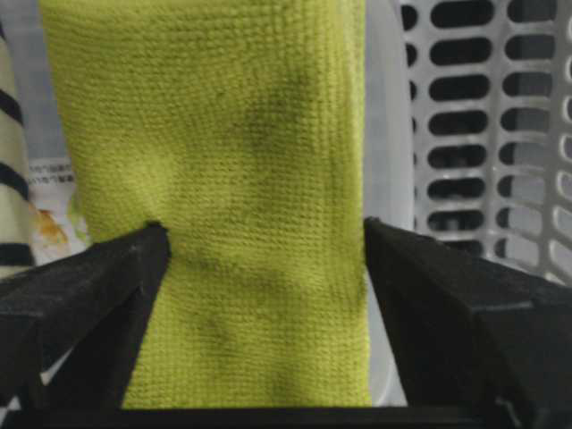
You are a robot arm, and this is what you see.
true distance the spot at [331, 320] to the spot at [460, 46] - 119 mm.
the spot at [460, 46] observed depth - 205 mm.
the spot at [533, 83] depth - 210 mm.
